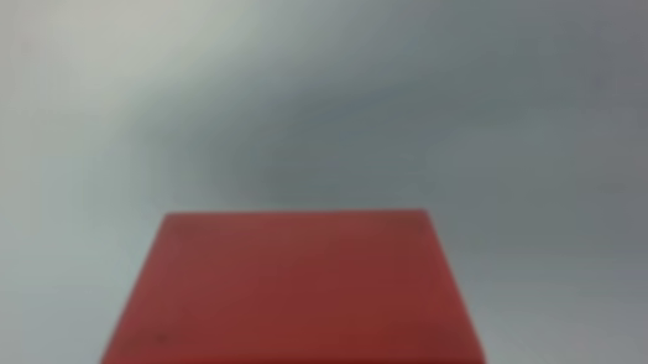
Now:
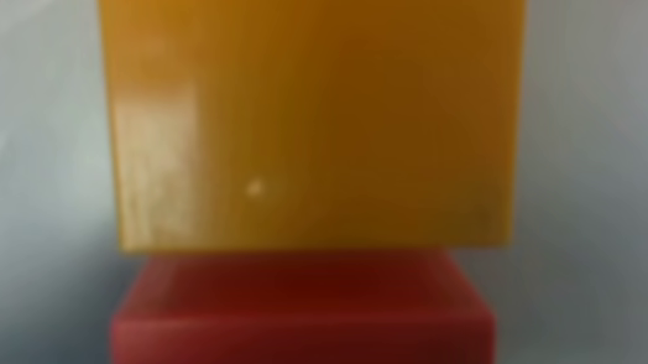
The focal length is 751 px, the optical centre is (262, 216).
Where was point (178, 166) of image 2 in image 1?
out of view
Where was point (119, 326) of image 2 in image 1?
moved
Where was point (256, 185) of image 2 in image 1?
out of view
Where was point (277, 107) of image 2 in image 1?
out of view
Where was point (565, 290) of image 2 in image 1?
out of view
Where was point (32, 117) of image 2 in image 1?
out of view
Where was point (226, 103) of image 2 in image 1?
out of view
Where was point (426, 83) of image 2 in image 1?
out of view
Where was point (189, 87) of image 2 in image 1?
out of view
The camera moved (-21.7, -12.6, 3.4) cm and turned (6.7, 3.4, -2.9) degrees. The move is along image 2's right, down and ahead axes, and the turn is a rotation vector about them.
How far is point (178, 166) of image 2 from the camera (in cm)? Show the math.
In image 1: out of view, so can't triangulate
Depth ≈ 7.6 cm
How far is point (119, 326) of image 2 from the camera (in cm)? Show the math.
In image 1: it moved, so can't triangulate
Depth ≈ 8.1 cm
